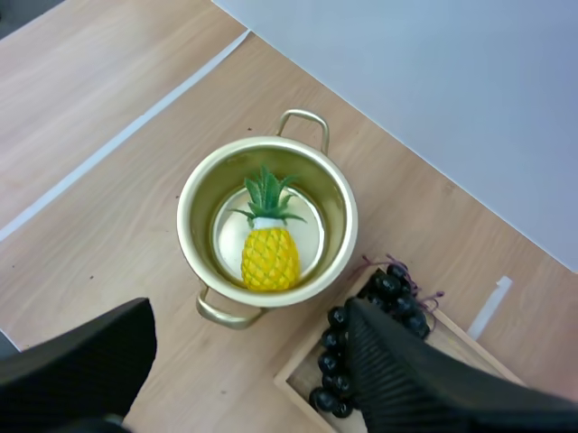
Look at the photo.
Q: Check which of the pineapple at (268, 257) and pixel (304, 101) is farther from the camera.
A: pixel (304, 101)
Q: Guess how far pixel (561, 378) is from the lens. Use centimetres. Roughly is fine. Leave out the unit.
A: 36
Q: what depth is pixel (506, 115) at
Use centimetres. Roughly is fine. Leave out the unit.
A: 31
Q: Please report the distance between the lens and pixel (247, 255). Use centimetres. Roughly is fine. Leave out the unit.
A: 33
Q: How far away does pixel (104, 346) sit from the point where this was shot in centimetres? Roughly is fine. Leave out the unit.
A: 9
